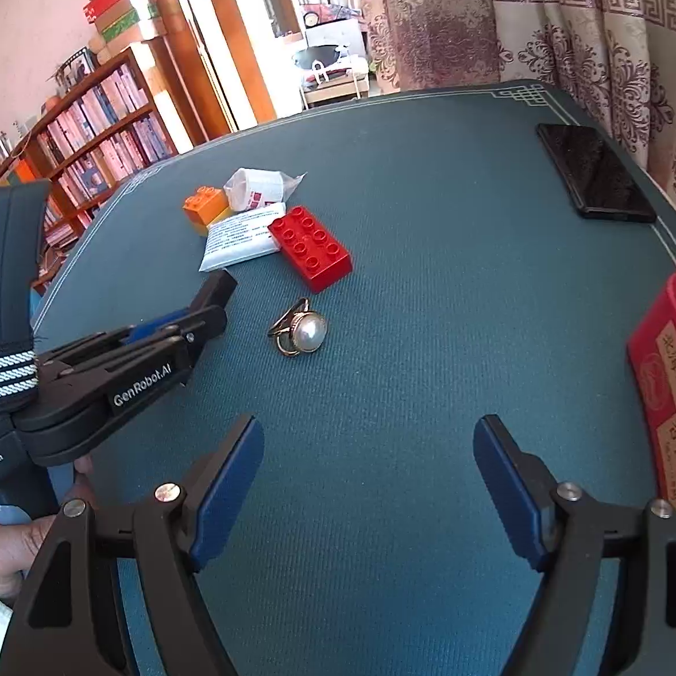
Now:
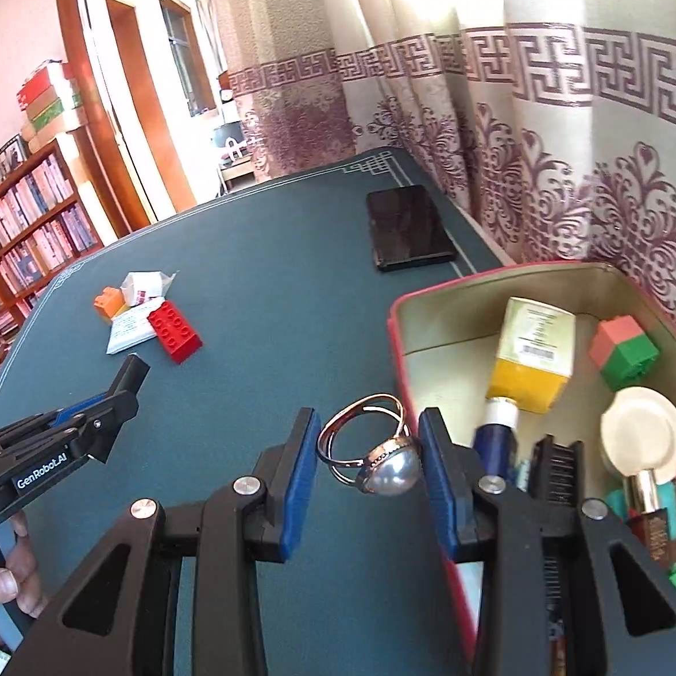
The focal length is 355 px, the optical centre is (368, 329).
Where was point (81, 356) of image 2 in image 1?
[159, 271]
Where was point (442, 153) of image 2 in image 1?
[631, 100]
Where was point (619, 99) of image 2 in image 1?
out of view
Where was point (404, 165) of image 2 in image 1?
[562, 102]
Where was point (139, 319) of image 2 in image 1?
[252, 227]
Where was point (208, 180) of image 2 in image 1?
[291, 101]
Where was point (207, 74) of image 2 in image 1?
[290, 0]
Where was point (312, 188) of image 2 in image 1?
[458, 106]
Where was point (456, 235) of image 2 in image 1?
[649, 195]
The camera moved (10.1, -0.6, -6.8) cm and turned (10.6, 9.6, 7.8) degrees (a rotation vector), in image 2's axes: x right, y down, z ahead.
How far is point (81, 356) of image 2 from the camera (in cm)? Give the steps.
Match in image 1: (159, 271)
Lens distortion: too large to triangulate
Depth ≈ 33.6 cm
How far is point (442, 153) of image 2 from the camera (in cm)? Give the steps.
Match in image 1: (631, 100)
Lens distortion: too large to triangulate
Depth ≈ 36.6 cm
